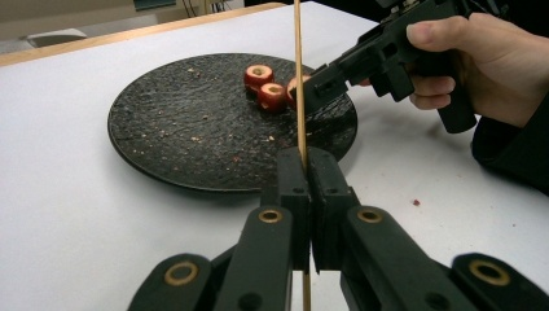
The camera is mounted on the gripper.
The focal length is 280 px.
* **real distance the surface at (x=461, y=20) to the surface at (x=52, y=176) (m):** 0.303
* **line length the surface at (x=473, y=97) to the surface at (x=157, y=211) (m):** 0.260
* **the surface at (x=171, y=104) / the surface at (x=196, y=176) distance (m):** 0.101
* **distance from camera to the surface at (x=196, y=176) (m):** 0.186
